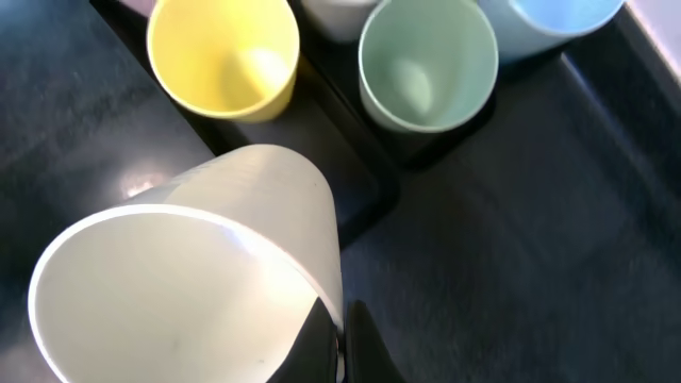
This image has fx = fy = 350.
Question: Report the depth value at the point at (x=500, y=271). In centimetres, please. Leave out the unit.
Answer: 28.4

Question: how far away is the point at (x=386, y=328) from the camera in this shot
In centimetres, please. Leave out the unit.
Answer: 27.9

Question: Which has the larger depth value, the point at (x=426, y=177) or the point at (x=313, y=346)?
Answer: point at (x=426, y=177)

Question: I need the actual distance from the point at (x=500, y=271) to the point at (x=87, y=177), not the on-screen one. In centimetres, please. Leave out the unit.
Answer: 33.2

